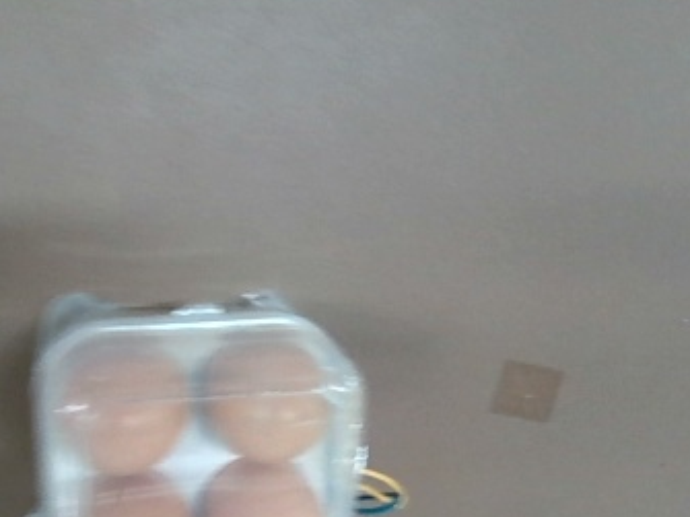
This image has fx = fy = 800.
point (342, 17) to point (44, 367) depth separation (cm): 5
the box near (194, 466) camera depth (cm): 26
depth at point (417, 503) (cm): 33
